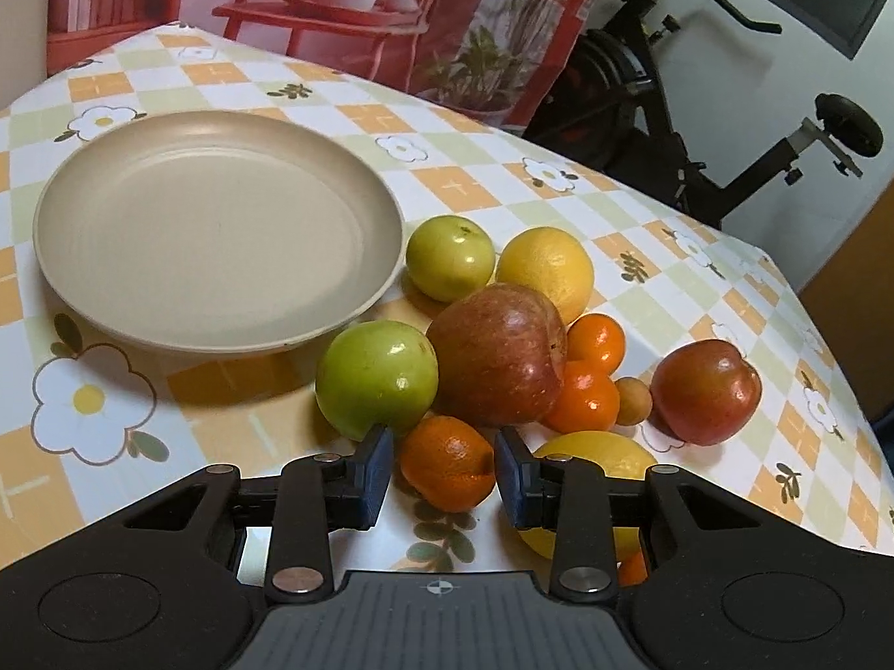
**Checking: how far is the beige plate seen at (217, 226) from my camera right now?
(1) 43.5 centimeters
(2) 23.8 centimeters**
(2)

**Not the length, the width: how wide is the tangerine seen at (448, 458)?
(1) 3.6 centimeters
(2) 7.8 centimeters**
(1)

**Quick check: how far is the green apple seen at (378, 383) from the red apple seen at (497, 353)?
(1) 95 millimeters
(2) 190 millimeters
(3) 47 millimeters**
(3)

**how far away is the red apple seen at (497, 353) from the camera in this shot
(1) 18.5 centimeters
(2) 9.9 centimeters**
(1)

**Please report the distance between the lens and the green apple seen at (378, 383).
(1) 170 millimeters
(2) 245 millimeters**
(1)

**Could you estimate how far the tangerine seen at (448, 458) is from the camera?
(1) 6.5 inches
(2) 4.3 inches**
(1)

